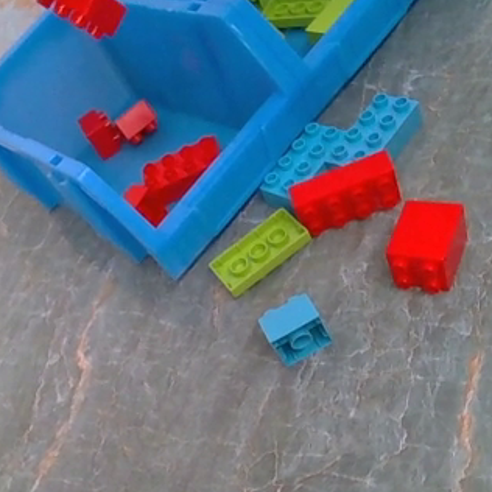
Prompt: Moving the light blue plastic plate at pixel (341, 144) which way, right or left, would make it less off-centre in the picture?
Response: left

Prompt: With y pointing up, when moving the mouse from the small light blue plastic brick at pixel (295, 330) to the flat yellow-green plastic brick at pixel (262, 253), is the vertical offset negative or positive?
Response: positive

